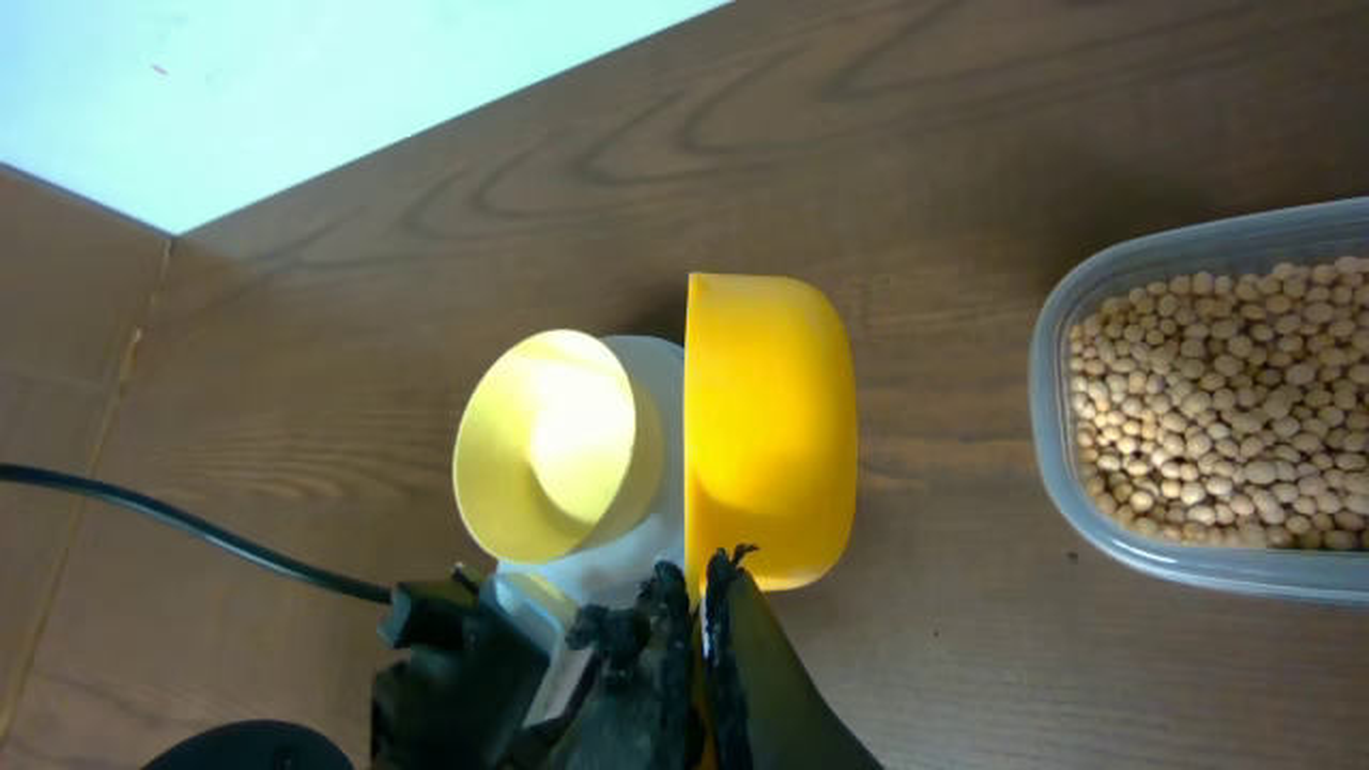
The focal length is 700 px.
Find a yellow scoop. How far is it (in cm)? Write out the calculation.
Pixel: (766, 351)
Opposite edges: (771, 276), (771, 589)
Apparent span = 589 − 276 = 313 px
Physical span ≈ 5.4 cm
Distance = focal length × physical span / apparent span = 700 × 5.4 / 313 = 12.1 cm
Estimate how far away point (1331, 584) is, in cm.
19.2
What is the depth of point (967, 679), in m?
0.292
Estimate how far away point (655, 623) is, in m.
0.083
